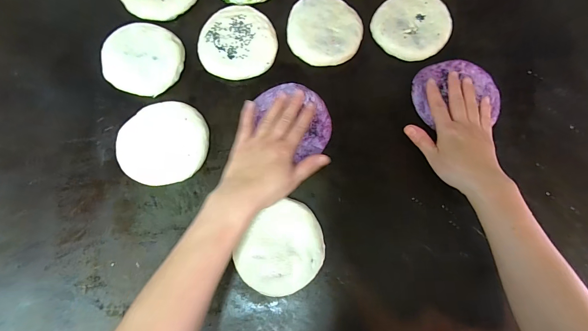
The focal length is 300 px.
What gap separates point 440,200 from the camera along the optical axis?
0.406 meters

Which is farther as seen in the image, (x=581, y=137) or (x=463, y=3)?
(x=463, y=3)

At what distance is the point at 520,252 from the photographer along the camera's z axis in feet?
1.017

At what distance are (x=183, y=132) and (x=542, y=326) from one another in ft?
1.527

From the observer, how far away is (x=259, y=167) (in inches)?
14.22

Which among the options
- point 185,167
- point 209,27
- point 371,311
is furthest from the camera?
point 209,27

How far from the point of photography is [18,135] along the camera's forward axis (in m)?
0.448

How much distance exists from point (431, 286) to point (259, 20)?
1.469 ft

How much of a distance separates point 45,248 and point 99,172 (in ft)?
0.370

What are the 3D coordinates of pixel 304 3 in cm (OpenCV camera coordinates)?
(1.8, -25.1, 46.9)

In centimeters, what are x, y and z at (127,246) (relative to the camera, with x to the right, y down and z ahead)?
(-21.4, 10.4, 41.2)

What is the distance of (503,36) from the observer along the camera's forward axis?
0.463 m

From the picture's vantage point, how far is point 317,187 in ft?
1.369

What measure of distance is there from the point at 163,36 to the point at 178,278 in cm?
35.3

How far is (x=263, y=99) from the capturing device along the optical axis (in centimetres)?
43.2

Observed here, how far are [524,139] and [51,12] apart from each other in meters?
0.779

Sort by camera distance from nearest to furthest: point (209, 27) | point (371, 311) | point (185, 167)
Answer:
point (371, 311), point (185, 167), point (209, 27)

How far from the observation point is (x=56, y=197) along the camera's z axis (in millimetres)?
428

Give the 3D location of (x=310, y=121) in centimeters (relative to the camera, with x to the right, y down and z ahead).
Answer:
(2.4, -6.1, 41.6)

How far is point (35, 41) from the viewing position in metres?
0.506

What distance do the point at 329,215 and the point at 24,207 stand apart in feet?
1.327

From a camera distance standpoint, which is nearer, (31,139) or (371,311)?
(371,311)

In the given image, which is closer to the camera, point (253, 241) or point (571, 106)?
point (253, 241)
